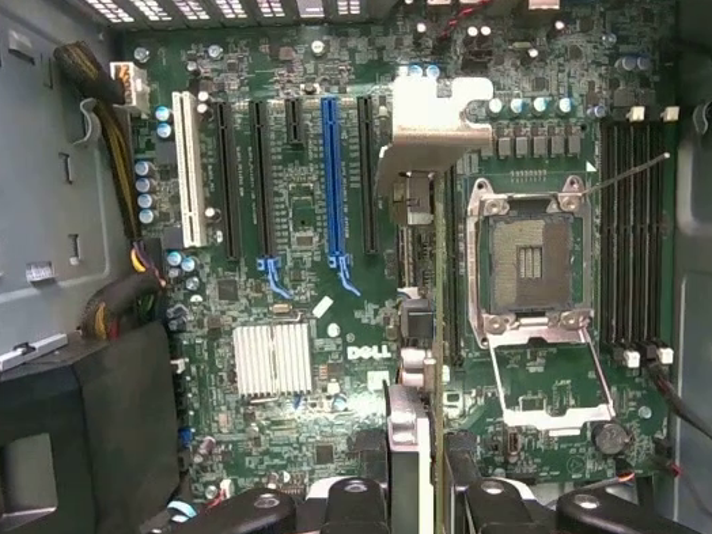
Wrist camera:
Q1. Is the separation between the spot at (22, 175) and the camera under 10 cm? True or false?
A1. false

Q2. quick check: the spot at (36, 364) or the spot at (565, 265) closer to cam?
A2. the spot at (36, 364)

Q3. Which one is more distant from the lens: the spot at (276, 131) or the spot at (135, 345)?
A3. the spot at (276, 131)

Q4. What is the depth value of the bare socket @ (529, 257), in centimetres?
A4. 32.0 cm

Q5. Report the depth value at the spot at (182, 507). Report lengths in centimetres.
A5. 24.2 cm

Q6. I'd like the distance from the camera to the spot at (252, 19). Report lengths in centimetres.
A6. 30.1 cm

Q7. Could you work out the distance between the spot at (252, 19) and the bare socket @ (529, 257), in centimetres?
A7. 20.9 cm

